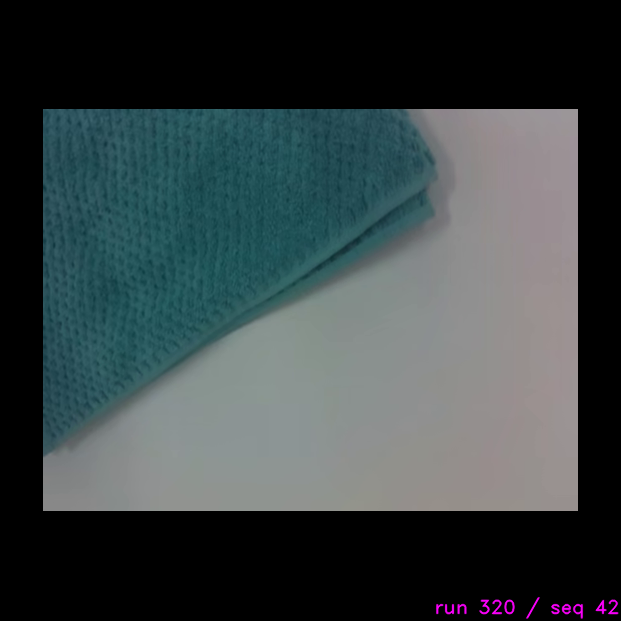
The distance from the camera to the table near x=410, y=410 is 25 cm.
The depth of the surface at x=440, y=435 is 25 cm.
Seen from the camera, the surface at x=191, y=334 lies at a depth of 26 cm.
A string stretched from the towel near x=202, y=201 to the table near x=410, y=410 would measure 15 cm.
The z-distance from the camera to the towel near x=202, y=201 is 26 cm.
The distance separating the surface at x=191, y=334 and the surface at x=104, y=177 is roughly 9 cm.
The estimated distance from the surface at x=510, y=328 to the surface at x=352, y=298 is 8 cm.
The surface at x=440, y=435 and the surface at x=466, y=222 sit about 10 cm from each other.
